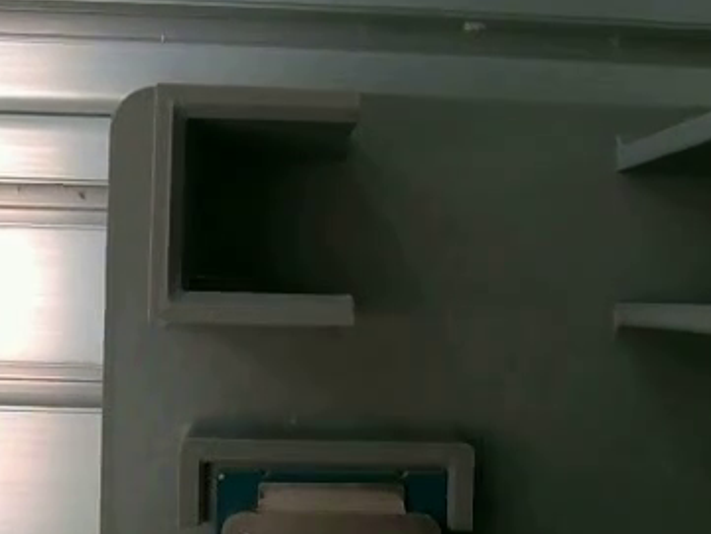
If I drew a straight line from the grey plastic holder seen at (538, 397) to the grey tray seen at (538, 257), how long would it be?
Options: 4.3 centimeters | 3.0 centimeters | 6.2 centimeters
3.0 centimeters
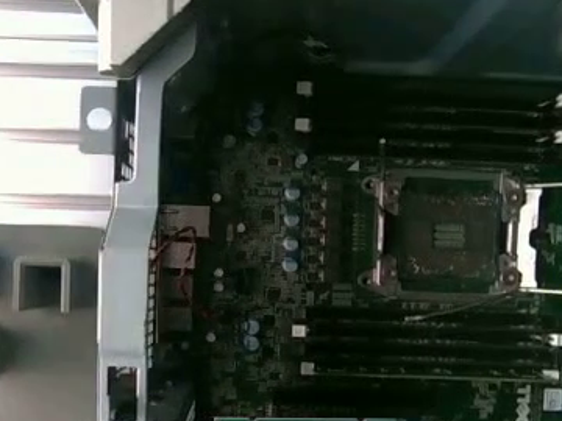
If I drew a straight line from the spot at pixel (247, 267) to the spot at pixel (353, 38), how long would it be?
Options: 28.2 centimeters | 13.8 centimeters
13.8 centimeters
